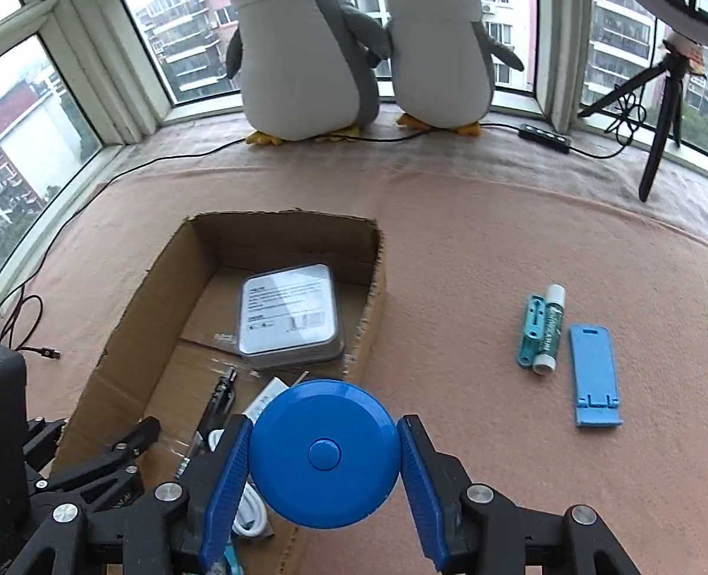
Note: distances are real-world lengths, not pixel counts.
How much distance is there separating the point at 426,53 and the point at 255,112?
0.22m

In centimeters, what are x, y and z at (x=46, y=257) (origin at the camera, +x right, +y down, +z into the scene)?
(-47.1, -6.4, 41.4)

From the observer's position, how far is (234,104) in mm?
541

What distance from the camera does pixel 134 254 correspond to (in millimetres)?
363

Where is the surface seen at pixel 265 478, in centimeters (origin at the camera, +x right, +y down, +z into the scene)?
(-2.6, 5.8, 9.7)

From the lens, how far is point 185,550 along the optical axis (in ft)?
0.17

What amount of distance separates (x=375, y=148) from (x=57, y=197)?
553 mm

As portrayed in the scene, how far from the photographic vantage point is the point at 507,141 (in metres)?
0.40

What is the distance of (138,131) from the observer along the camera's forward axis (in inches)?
22.58

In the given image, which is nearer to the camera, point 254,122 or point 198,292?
point 198,292

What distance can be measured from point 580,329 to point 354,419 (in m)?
0.21

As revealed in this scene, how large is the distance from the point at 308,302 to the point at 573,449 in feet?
0.67

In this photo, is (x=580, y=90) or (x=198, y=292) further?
(x=580, y=90)

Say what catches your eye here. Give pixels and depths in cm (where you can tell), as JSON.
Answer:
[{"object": "ring light", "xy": [667, 98]}, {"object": "low cardboard box", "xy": [128, 333], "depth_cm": 22.7}, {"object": "blue phone stand", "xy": [594, 377], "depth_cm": 20.9}, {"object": "glue stick", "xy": [550, 327], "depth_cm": 22.6}, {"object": "round blue disc", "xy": [324, 452], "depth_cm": 10.1}, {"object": "grey tin", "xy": [290, 319], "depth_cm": 23.6}]

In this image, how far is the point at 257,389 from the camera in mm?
239

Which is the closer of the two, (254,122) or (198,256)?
(198,256)

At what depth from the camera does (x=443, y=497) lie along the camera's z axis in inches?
2.80

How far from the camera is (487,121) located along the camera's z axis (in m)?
0.43
